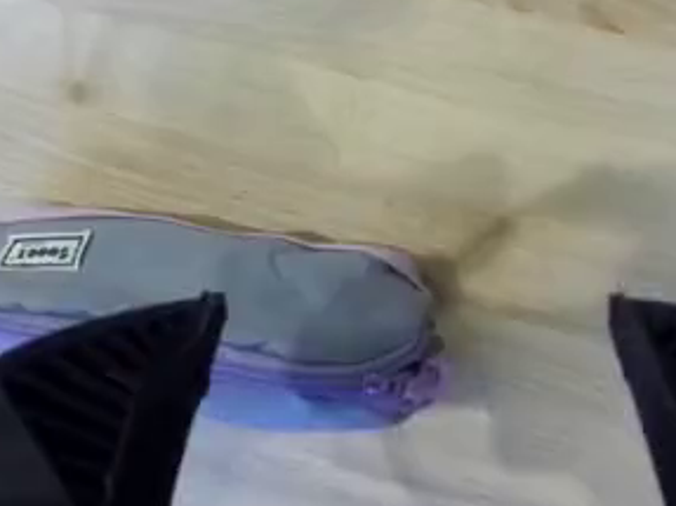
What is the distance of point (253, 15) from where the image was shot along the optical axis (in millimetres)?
411

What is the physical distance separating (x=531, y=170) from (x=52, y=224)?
0.708ft

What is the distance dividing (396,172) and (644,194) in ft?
0.370

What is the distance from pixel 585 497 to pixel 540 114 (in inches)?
6.96

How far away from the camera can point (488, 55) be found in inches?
15.32

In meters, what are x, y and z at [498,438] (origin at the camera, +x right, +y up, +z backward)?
(0.074, -0.086, -0.395)

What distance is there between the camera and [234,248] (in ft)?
1.217

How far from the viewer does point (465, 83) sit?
392 mm

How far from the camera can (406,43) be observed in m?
0.397

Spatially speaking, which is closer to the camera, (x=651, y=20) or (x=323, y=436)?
(x=651, y=20)

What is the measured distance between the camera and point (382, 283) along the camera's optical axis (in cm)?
35.4

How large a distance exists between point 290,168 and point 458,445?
0.499 feet

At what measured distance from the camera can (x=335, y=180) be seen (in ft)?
1.333

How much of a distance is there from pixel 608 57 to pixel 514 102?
46mm

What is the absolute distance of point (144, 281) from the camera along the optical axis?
1.197ft

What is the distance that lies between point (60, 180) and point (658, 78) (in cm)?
28.8

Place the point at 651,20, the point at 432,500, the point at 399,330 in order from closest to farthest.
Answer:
the point at 399,330 → the point at 651,20 → the point at 432,500

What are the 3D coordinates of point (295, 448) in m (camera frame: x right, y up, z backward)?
(-0.020, -0.093, -0.415)

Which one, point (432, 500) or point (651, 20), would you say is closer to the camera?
point (651, 20)

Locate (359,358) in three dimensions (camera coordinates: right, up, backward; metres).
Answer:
(0.009, -0.041, -0.335)

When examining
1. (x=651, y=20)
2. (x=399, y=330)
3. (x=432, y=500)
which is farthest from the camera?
(x=432, y=500)

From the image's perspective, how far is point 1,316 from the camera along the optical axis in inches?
14.56

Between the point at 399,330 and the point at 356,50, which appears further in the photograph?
the point at 356,50
